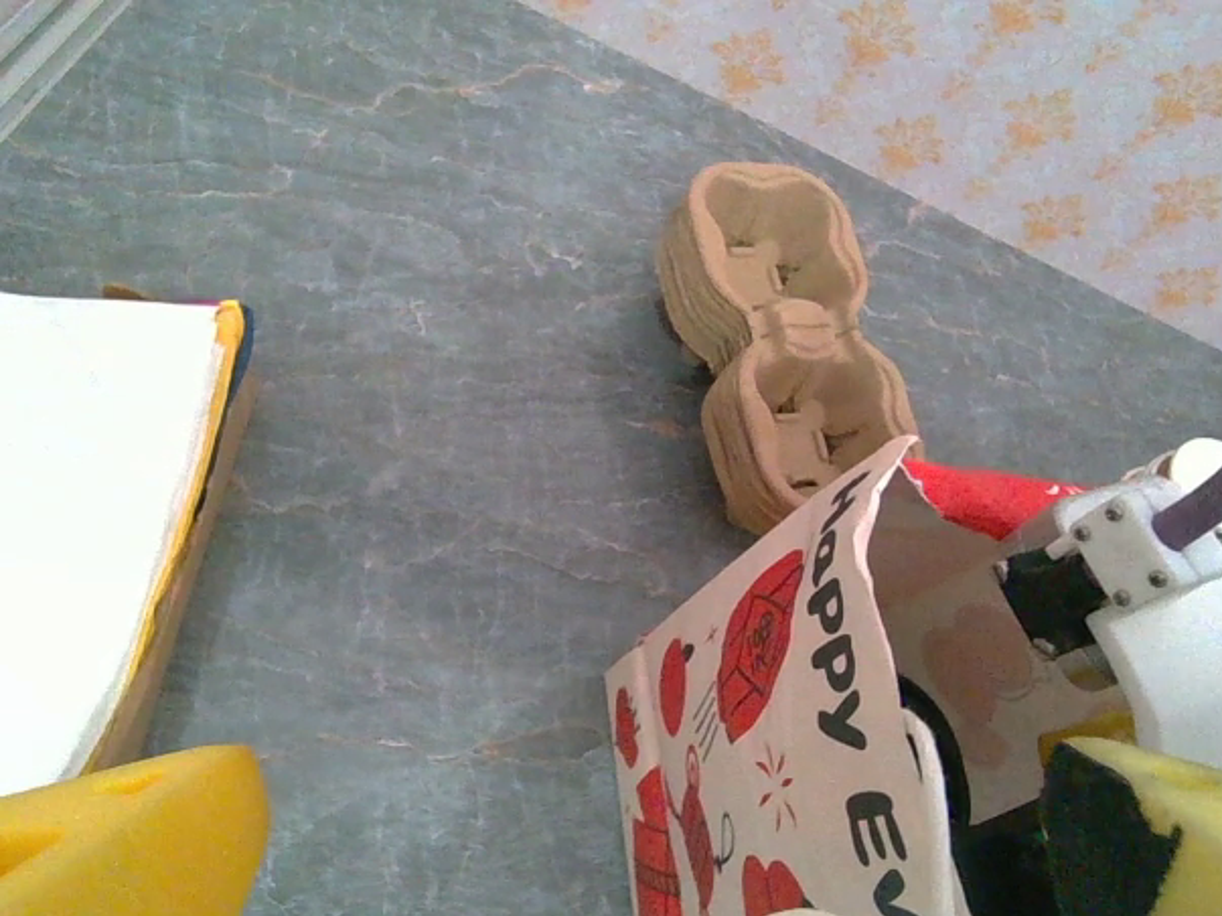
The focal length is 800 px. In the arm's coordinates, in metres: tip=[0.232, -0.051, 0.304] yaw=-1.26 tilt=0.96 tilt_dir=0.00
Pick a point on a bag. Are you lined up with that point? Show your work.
Bag: pixel (811, 688)
Spot straight below the gripper: (387, 846)
Error right in the picture ≈ 0.077 m
Error up in the picture ≈ 0.031 m
Picture right, in the arm's axes = (cos(yaw), sin(yaw)) = (cos(-1.26), sin(-1.26)) = (0.306, -0.952)
Picture up, in the arm's axes = (-sin(yaw), cos(yaw)) = (0.952, 0.306)
Move = error right · picture right + error up · picture up = 0.077 · (0.306, -0.952) + 0.031 · (0.952, 0.306) = (0.053, -0.064) m
Goal = tip + move = (0.232, -0.051) + (0.053, -0.064) = (0.285, -0.115) m
Length of the move = √(0.053² + (-0.064)²) = 0.083 m
Lined up (within 0.02 m)? 0.083 ≥ 0.02, so no
